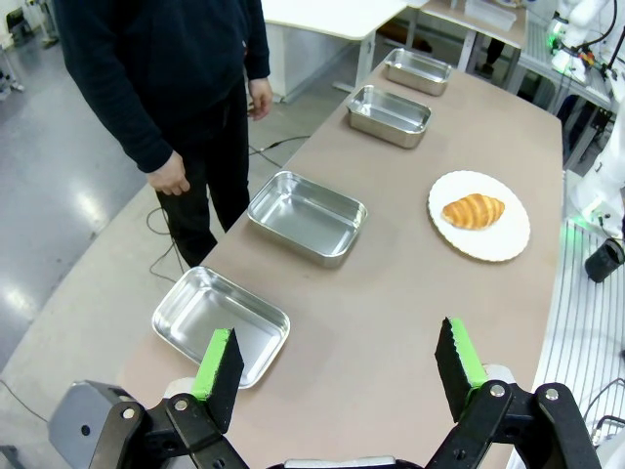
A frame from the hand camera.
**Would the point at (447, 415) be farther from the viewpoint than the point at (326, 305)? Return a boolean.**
false

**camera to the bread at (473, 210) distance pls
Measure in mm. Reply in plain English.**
The range from the camera to the bread at (473, 210) is 624 millimeters.

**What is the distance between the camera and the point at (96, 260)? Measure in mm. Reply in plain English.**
From where the picture was taken, the point at (96, 260) is about 1598 millimeters away.

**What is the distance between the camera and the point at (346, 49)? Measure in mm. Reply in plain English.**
In this image, the depth of the point at (346, 49) is roughly 2618 millimeters.

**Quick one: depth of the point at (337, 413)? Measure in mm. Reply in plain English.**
The depth at the point at (337, 413) is 461 millimeters.

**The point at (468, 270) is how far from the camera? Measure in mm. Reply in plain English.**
The range from the camera to the point at (468, 270) is 596 millimeters.

